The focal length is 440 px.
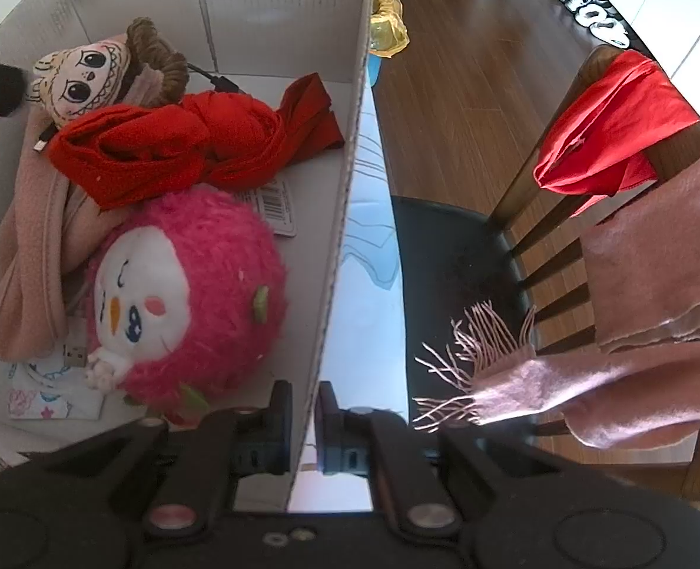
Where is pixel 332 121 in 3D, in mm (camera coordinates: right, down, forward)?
(-10, -101, 261)

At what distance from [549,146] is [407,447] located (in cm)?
44.9

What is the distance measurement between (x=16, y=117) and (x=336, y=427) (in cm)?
26.4

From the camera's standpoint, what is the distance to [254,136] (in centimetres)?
18.7

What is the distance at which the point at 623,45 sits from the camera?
1564 millimetres

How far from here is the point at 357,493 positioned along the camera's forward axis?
198 mm

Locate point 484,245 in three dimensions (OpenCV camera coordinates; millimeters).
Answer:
(199, -57, 628)

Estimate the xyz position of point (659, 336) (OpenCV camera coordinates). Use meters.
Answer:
(0.306, 0.049, 0.351)

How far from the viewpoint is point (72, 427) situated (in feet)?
0.627

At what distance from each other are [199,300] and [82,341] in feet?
0.365

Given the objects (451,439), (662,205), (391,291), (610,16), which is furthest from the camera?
(610,16)

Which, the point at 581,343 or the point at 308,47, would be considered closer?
the point at 308,47

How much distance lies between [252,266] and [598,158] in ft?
1.303

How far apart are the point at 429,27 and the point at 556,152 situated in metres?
1.331

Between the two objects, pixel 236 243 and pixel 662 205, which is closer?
pixel 236 243

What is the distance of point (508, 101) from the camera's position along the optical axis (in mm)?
1340

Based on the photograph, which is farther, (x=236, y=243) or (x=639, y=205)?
(x=639, y=205)

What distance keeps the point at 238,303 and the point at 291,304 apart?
0.082 m

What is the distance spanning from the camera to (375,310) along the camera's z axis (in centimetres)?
24.1

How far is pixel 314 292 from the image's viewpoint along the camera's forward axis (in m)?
0.236

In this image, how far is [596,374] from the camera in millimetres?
395

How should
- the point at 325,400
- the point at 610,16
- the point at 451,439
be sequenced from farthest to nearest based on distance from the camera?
the point at 610,16
the point at 325,400
the point at 451,439

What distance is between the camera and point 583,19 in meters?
1.607
